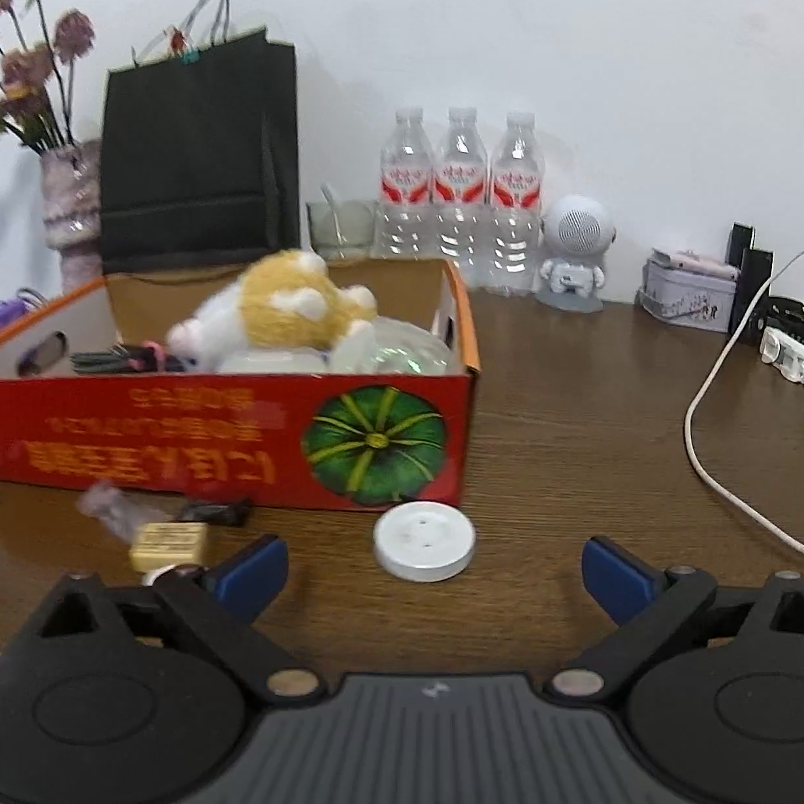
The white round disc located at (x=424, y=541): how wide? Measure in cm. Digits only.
4.2

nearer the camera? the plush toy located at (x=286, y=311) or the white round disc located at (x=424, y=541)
white round disc

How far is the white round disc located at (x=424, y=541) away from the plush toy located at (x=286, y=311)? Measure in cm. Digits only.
14.9

